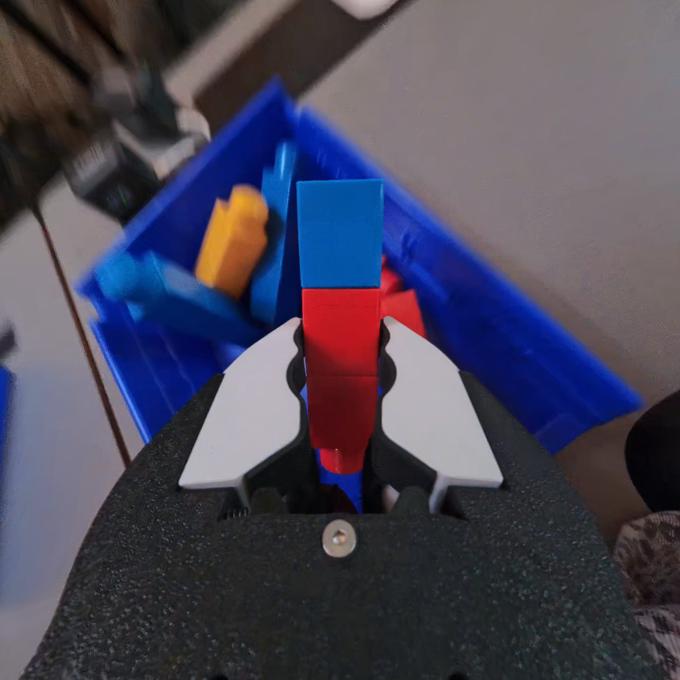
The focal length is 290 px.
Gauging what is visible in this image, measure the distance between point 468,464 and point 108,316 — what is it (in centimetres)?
26.5

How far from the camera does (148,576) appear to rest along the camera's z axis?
46 millimetres

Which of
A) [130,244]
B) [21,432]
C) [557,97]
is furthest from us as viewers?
[21,432]

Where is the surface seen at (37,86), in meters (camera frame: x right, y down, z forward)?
(-1.977, -1.654, 1.862)

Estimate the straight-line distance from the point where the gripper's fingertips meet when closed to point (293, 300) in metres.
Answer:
0.121

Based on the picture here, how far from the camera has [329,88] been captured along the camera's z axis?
12.41 inches

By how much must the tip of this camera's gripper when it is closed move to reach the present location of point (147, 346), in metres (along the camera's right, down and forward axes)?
(-0.156, 0.014, 0.086)

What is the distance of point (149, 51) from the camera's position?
5.212 ft

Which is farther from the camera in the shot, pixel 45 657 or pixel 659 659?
pixel 659 659

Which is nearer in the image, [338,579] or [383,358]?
[338,579]

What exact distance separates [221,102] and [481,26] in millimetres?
297

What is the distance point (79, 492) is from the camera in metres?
0.308

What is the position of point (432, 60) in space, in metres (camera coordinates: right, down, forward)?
(0.093, -0.281, 0.286)

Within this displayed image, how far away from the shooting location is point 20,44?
79.69 inches

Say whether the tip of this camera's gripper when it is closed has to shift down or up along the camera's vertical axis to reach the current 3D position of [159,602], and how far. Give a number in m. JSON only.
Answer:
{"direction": "down", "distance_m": 0.048}

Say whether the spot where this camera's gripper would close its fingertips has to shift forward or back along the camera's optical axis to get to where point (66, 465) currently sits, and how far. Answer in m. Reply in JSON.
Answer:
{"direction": "forward", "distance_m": 0.176}

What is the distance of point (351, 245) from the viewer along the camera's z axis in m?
0.106

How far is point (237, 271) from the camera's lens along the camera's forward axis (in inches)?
9.23

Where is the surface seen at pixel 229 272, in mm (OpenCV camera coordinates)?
(-90, -55, 232)

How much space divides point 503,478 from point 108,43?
80.97 inches

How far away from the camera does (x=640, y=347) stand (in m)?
0.201

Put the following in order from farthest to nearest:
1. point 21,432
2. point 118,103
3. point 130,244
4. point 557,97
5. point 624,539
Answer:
point 21,432, point 118,103, point 557,97, point 130,244, point 624,539

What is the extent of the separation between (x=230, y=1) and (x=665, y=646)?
7.910ft

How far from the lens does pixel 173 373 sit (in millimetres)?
231

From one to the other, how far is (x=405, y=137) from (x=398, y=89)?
0.060 m

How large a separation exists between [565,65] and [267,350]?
1.185 feet

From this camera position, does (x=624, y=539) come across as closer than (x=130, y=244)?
Yes
